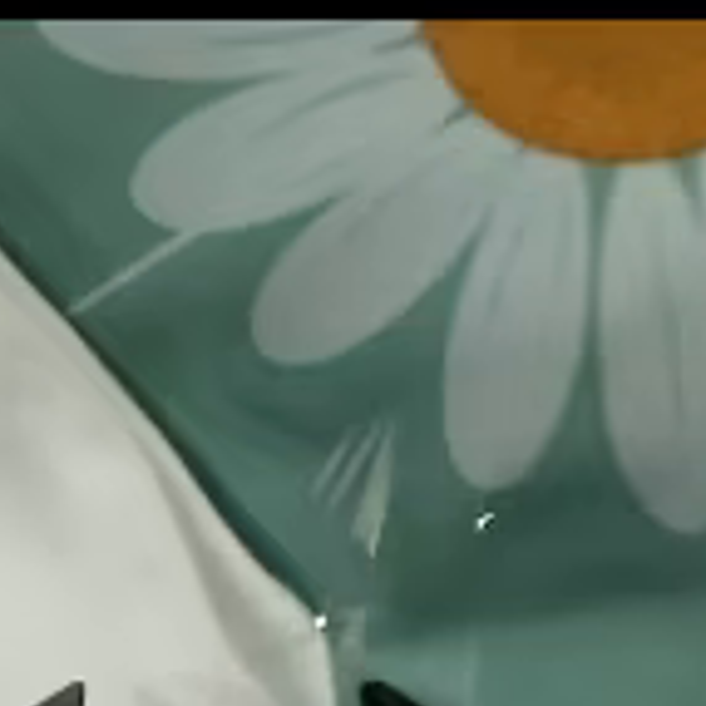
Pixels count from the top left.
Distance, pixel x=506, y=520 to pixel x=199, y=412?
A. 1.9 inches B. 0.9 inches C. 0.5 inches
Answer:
A
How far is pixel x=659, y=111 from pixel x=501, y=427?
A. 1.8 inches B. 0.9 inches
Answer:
A
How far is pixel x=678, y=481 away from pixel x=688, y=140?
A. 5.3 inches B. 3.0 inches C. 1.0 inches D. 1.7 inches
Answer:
D
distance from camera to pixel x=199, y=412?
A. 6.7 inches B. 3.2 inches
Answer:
A
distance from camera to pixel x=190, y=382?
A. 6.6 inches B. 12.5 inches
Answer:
A
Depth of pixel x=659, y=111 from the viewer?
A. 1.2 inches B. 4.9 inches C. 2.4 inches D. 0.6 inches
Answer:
B
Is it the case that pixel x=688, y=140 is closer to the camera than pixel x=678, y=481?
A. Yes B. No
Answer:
A
